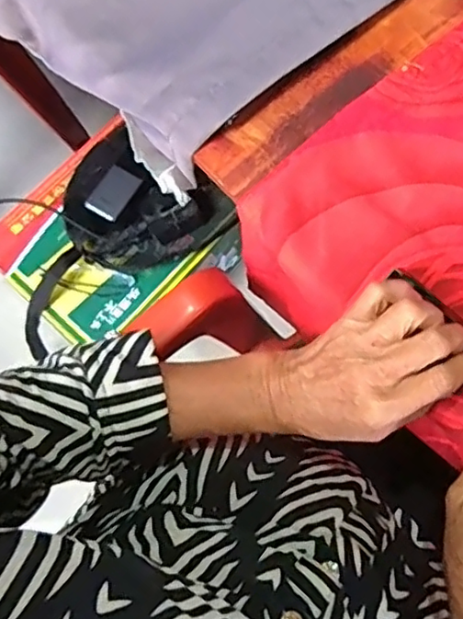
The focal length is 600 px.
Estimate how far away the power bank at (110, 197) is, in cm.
86.3
